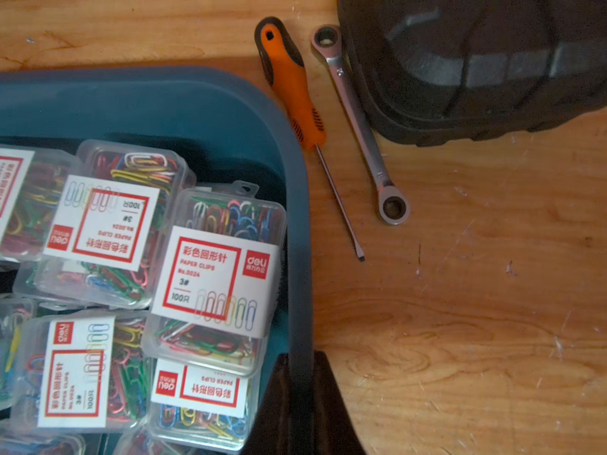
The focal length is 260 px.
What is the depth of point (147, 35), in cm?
20.1
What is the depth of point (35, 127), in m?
0.14
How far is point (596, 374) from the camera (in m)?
0.14
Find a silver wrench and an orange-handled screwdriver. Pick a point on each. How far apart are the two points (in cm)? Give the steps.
Silver wrench: at (359, 122), depth ≈ 16.6 cm
Orange-handled screwdriver: at (293, 90), depth ≈ 16.0 cm
Difference across the image ≈ 4.6 cm
Depth difference = 16.6 - 16.0 = 0.6 cm
Total distance = √(difference across the image² + depth difference²) = √(4.6² + 0.6²) = 4.6 cm
